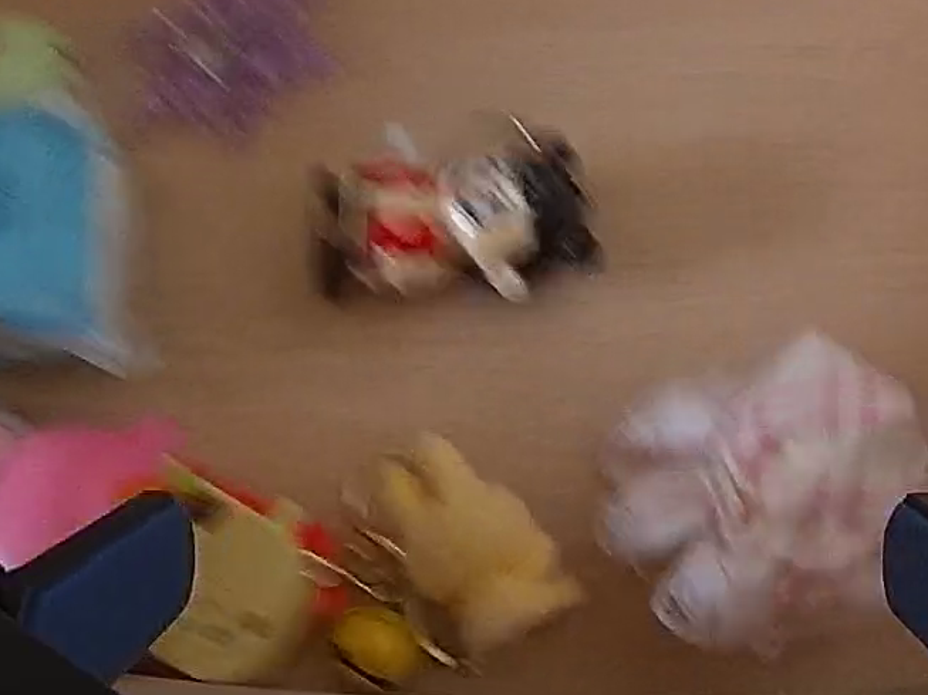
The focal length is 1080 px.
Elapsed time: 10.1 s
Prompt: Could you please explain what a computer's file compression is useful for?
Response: It makes files take up less storage space and quicker to send.

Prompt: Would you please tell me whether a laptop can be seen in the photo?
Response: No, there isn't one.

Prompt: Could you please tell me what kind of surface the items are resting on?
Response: They are resting on a brown, wood-look surface.

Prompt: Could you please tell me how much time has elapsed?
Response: The elapsed time is 10.1 s.

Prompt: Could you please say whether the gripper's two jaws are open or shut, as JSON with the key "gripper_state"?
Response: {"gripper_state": "open"}

